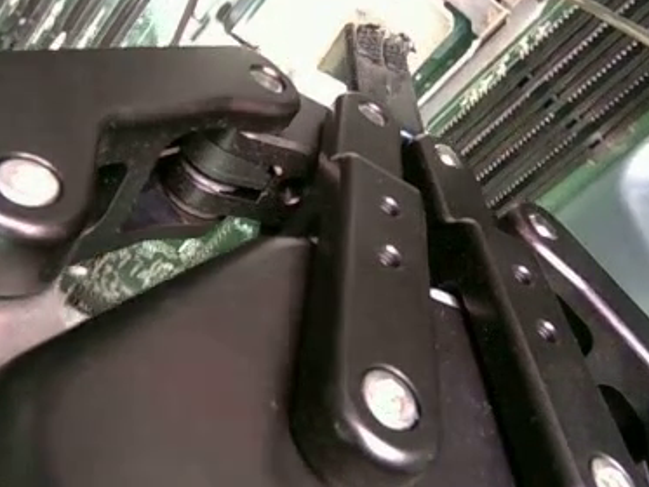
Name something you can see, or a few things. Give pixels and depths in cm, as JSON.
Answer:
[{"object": "thin locking lever", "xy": [648, 40], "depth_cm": 13.2}]

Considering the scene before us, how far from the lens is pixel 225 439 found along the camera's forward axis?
6.5 centimetres

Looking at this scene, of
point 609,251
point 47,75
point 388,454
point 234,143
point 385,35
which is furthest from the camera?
point 609,251

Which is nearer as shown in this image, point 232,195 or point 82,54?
point 82,54

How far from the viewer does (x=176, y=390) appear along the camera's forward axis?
0.217ft

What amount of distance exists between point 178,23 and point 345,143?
0.09 metres

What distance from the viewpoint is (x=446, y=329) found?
96mm

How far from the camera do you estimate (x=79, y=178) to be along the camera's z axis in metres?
0.08

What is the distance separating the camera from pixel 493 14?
170mm

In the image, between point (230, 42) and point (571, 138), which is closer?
point (230, 42)

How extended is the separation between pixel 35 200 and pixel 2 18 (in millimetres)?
125

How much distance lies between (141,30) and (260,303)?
12.6 cm

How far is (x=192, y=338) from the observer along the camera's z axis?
0.236 ft

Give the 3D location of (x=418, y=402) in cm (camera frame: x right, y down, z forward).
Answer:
(0.9, 1.6, 7.1)

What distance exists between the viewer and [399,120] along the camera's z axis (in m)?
0.14

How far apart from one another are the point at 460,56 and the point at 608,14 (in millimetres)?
45

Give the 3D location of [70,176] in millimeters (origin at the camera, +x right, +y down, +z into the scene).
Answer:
(-28, -7, 76)

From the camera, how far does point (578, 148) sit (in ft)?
0.66
